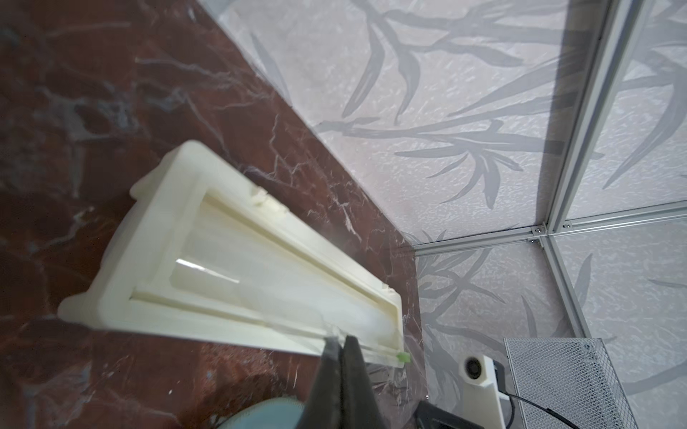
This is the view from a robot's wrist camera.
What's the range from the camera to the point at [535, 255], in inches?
Approximately 27.8in.

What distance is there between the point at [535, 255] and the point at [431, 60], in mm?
Approximately 658mm.

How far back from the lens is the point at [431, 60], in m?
Approximately 0.336m.

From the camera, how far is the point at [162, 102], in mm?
Approximately 200mm.

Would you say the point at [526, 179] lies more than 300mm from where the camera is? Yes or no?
Yes.

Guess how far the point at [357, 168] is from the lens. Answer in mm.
Approximately 527mm.

